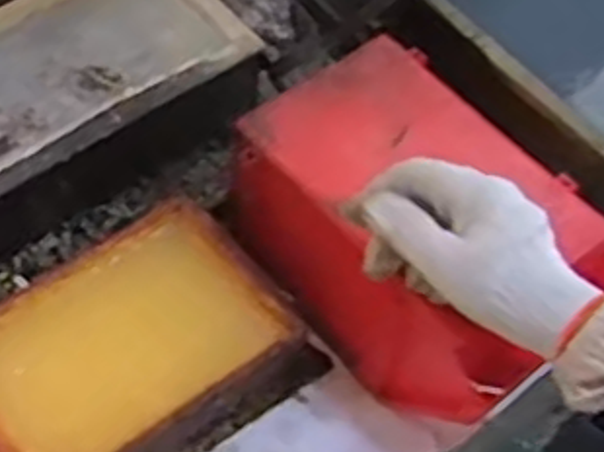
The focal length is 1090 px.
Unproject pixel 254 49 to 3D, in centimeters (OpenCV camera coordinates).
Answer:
(-3.5, -12.7, 78.7)

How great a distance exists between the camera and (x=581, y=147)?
2.646ft

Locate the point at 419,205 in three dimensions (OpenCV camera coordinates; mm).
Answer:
(64, -11, 600)

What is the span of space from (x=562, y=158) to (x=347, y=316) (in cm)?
23.6

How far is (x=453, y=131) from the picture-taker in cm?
71.8

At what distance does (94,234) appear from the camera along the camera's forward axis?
0.77m

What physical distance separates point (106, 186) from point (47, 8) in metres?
0.14

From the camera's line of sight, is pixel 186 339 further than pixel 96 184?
No

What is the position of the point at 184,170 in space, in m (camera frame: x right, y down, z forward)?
(-0.089, -0.042, 0.821)

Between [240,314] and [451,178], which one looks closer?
[451,178]

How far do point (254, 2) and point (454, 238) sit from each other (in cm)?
30.0

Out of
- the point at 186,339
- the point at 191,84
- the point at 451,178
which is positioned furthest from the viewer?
the point at 191,84

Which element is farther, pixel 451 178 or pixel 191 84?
pixel 191 84

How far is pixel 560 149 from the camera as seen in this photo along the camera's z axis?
0.82m

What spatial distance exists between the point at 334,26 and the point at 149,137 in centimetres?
21.6

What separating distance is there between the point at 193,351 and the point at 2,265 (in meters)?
0.17

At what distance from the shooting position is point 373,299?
655mm

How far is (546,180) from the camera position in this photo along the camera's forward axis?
0.69 metres

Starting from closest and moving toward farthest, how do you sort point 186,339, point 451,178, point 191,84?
point 451,178 < point 186,339 < point 191,84

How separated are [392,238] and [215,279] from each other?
0.466ft

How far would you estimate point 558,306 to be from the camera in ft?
1.92

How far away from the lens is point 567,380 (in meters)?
0.57

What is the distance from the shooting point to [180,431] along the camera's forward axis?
66.1 cm
